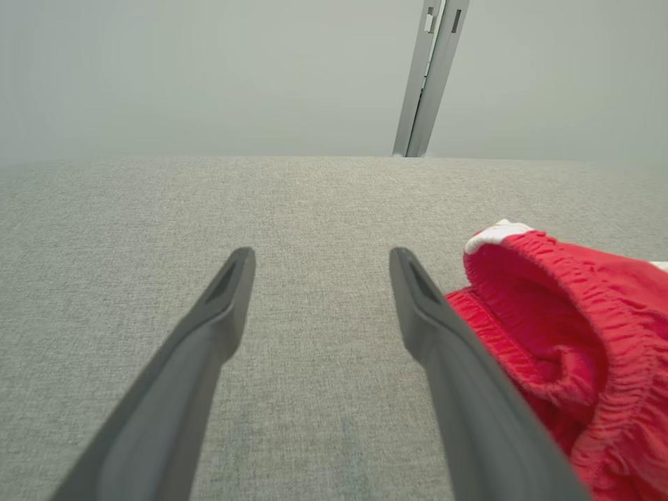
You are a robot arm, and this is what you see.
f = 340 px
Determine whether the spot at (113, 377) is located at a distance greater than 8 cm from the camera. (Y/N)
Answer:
Y
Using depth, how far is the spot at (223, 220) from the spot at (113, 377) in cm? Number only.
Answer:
13.2
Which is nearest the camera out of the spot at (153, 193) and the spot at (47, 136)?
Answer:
spot at (153, 193)
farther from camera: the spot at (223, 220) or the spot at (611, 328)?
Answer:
spot at (223, 220)
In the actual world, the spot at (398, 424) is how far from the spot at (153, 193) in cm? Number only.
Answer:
26.0
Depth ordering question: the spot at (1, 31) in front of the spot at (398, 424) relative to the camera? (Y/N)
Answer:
N
